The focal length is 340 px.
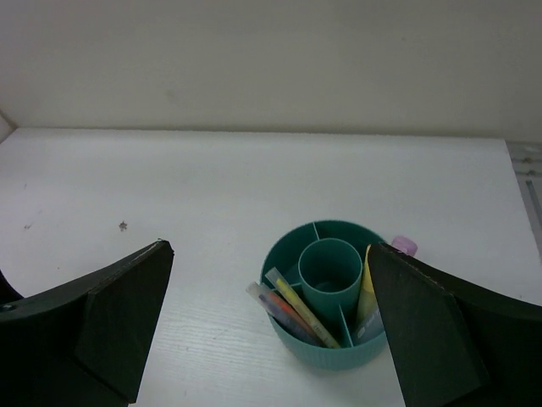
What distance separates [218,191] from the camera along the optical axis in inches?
23.11

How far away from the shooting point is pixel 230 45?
0.548 m

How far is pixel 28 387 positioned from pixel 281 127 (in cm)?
62.5

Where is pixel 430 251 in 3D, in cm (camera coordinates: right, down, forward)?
(21.7, 6.6, 44.2)

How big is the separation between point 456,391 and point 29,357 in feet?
0.307

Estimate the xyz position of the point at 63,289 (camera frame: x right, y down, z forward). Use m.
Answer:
(-0.056, 0.024, 0.090)

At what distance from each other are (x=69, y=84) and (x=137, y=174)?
0.843ft

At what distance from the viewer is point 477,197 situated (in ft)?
1.593

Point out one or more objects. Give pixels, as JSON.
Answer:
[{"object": "purple cap", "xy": [404, 246]}, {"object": "teal container", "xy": [330, 292]}]

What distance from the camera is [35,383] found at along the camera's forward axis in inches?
2.61

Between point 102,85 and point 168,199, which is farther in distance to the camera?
point 102,85

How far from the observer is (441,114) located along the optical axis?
555mm

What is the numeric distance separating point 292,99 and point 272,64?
0.074 meters

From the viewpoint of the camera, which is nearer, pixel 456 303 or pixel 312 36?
pixel 456 303

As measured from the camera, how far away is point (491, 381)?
0.067 m

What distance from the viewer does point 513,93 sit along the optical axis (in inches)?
19.72

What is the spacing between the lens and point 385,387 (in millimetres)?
349

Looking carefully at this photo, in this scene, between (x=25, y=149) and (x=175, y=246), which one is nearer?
(x=175, y=246)
